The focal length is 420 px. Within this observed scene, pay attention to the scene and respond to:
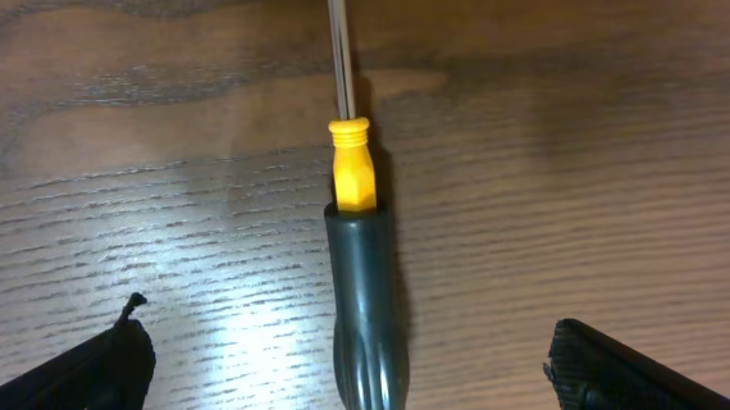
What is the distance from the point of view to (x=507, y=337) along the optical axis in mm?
146

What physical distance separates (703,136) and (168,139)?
0.157 metres

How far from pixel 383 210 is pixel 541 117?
53mm

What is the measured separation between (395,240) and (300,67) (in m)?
0.058

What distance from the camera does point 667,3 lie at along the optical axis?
0.114 m

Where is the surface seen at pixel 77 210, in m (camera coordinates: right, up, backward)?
(-0.084, -0.002, -0.116)

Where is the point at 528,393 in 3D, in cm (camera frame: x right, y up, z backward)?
(6.0, -7.0, -15.6)

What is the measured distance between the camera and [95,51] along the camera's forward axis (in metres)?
0.103

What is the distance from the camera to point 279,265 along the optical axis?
5.06 inches

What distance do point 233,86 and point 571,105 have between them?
0.095 metres

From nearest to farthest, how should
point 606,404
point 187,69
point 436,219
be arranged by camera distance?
point 606,404
point 187,69
point 436,219

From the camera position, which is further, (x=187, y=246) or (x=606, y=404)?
(x=187, y=246)

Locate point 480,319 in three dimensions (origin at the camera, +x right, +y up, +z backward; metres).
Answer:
(0.039, -0.039, -0.142)

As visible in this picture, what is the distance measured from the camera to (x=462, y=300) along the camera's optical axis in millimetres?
139

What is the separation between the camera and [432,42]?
111 millimetres

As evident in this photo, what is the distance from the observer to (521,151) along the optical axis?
12.4cm

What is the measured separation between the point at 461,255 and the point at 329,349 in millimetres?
54

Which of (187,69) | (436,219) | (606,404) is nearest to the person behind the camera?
(606,404)

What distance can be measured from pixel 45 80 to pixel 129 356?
2.96 inches

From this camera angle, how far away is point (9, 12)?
0.098 metres

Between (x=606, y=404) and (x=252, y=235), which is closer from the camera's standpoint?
(x=606, y=404)

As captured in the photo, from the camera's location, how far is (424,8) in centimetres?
10.8
